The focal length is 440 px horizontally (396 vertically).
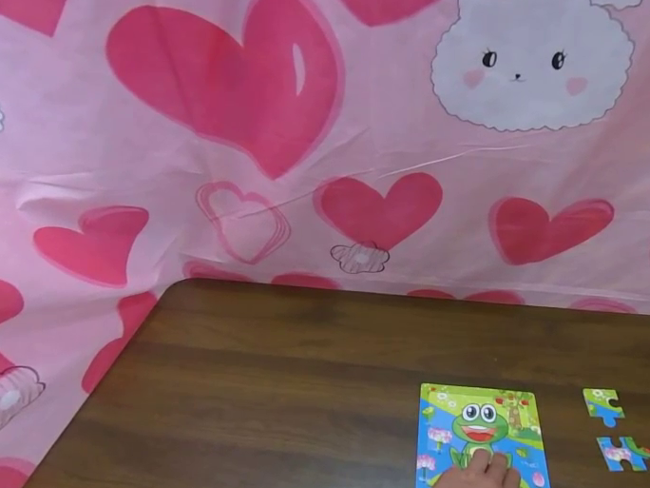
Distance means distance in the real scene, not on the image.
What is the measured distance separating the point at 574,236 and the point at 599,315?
0.19 m

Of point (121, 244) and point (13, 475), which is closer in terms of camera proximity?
point (13, 475)

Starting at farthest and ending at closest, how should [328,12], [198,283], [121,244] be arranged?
1. [198,283]
2. [121,244]
3. [328,12]

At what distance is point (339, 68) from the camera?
1.413ft

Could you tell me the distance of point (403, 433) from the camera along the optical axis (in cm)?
52.3

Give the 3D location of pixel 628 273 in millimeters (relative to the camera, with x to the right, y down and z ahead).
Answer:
(430, 46, 578)

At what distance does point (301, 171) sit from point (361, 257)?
0.590ft

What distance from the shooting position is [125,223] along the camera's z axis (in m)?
0.62

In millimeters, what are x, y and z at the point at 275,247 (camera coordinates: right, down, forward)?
(-70, 7, 657)

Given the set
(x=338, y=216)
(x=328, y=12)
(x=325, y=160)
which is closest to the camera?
(x=328, y=12)

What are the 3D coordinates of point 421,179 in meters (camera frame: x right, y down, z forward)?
(0.116, -0.085, 0.517)

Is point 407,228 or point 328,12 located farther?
point 407,228

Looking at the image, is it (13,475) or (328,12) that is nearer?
(328,12)

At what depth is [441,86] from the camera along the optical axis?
1.413 feet

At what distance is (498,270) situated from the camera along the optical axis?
2.033 feet

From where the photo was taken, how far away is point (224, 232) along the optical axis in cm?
67.8

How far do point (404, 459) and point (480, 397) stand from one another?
134mm

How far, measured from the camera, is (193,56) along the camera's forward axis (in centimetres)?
46.4

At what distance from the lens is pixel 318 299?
2.404 feet

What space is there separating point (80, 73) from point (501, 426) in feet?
2.00

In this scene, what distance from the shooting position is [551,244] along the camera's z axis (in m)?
0.56

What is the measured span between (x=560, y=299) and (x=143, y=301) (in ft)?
2.14

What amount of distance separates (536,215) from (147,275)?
0.55m
